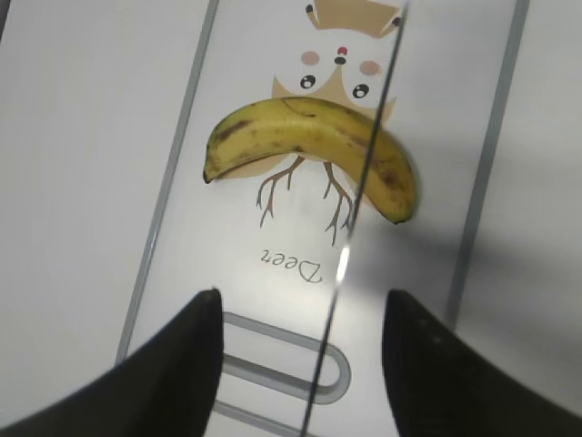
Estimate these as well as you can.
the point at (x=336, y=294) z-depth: 0.299 metres
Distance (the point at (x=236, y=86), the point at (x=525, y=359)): 0.261 metres
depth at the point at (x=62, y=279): 0.345 metres
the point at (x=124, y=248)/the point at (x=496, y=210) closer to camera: the point at (x=496, y=210)
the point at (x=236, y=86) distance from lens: 0.319 metres
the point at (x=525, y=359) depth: 0.280 metres
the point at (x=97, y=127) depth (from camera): 0.345 metres
